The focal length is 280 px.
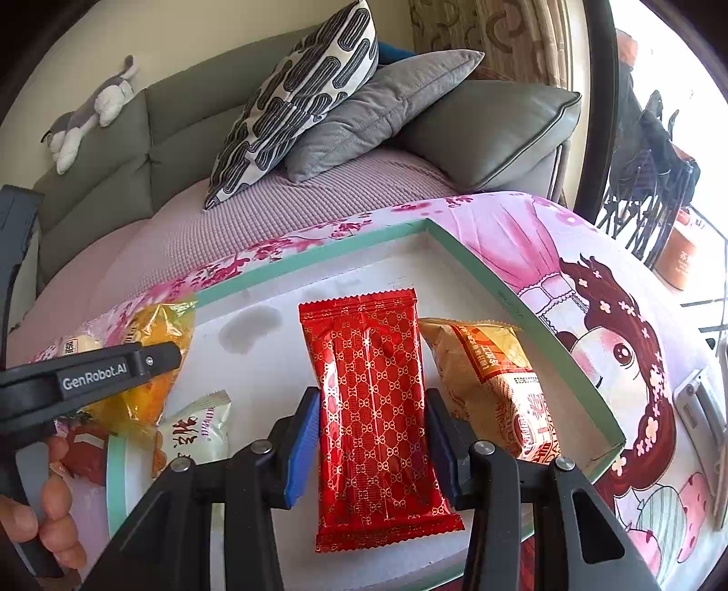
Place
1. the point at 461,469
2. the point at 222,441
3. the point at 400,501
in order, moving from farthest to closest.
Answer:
the point at 222,441 > the point at 400,501 > the point at 461,469

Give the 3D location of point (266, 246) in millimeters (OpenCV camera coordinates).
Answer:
(-115, -83, 290)

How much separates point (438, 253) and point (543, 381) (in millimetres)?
139

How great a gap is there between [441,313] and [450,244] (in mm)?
63

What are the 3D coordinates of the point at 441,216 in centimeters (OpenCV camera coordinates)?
(7.9, -11.5, 28.5)

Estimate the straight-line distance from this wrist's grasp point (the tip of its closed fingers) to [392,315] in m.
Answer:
0.04

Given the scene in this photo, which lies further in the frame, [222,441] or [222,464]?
[222,441]

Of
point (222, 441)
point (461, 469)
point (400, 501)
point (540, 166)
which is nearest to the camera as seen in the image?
point (461, 469)

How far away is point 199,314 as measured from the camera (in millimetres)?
215

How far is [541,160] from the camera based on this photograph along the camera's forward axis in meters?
0.34

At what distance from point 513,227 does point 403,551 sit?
0.30 meters

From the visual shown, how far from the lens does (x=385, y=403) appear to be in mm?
111

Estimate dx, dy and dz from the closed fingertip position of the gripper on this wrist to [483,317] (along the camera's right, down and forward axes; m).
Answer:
(0.079, -0.039, 0.056)

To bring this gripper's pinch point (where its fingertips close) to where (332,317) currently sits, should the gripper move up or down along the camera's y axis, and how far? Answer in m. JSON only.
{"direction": "up", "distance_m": 0.038}

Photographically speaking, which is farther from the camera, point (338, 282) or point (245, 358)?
point (338, 282)

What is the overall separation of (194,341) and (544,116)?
54.8cm

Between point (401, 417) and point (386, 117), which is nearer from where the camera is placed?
point (401, 417)

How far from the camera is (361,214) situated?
0.32 m

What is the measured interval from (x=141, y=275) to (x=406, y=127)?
0.52 meters

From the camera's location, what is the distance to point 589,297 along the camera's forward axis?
0.18 metres

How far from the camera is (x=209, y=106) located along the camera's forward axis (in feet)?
1.93

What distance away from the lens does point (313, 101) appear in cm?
31.0

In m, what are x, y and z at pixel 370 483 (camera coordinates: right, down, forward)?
(0.000, 0.062, 0.095)

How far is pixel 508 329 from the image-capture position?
0.13 meters

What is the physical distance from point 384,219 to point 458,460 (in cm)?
26.8

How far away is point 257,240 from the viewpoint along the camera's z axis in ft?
1.04

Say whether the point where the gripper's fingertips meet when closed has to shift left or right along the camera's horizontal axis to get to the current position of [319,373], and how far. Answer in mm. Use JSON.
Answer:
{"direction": "left", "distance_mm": 23}
